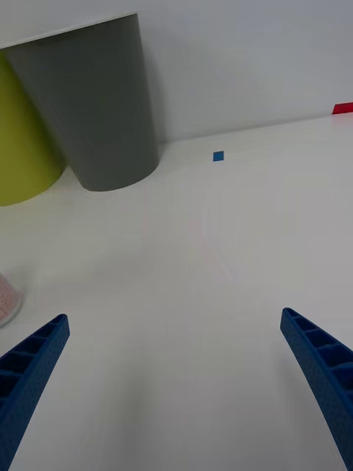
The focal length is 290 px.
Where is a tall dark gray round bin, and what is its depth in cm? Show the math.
Location: (95, 96)
Opposite edges: (71, 31), (113, 188)
Size in the image = √((113 − 71)² + (188 − 31)²) = 163 px
True size ≈ 22.5 cm
Distance = focal length × true size / size in the image = 290 × 22.5 / 163 = 40.0 cm
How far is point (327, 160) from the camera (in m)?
0.437
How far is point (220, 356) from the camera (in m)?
0.234
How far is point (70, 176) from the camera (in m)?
0.579
